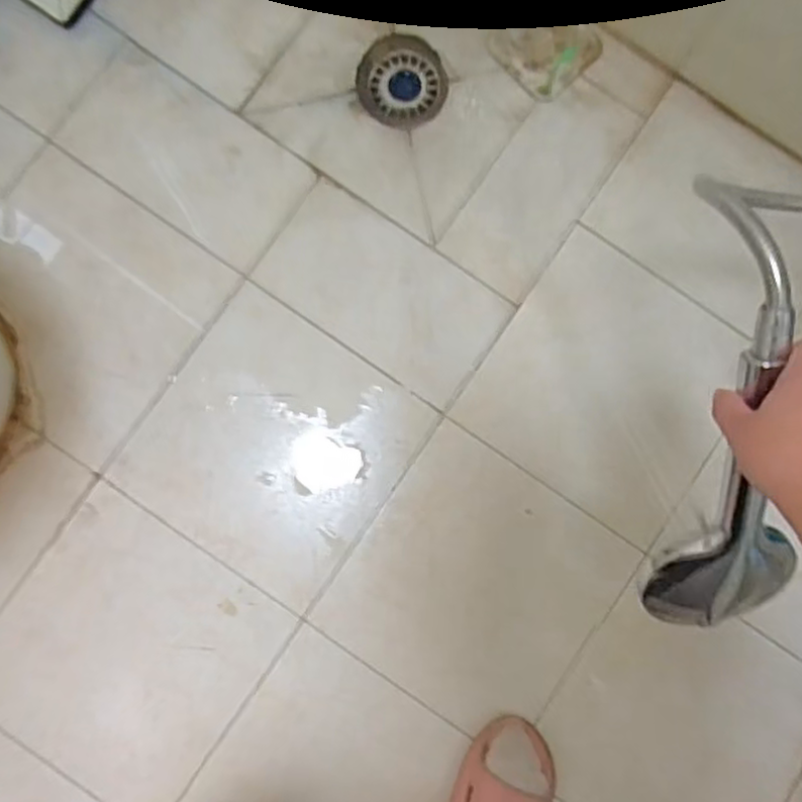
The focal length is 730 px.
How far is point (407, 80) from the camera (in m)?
0.932
